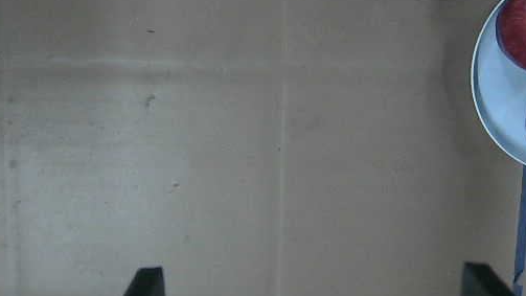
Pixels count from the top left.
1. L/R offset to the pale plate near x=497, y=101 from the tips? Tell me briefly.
From here, 189 millimeters right.
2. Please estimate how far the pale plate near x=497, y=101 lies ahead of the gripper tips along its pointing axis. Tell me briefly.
Around 282 millimeters forward.
